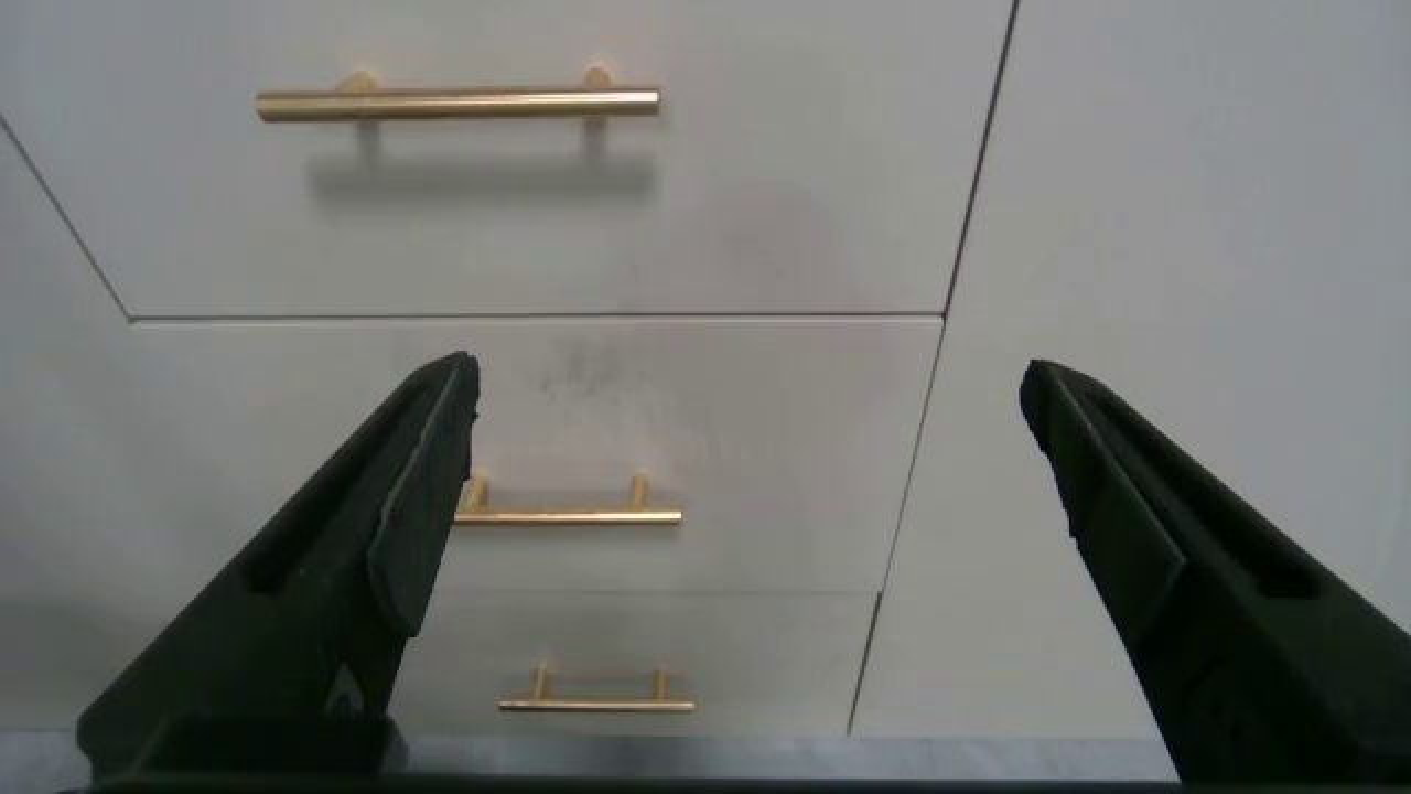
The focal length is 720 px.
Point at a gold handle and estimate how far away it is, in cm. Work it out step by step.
Position in the image: (596, 100)
Opposite edges: (256, 97), (660, 93)
Span in pixels = √((660 - 256)² + (97 - 93)²) = 404 px
Real span ≈ 15.2 cm
Depth = focal length · real span / span in pixels = 720 · 15.2 / 404 = 27.1 cm
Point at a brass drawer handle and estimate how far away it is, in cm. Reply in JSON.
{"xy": [477, 514], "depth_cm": 44.4}
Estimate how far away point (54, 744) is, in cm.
75.0
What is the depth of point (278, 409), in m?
0.402
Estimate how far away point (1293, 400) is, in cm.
40.1
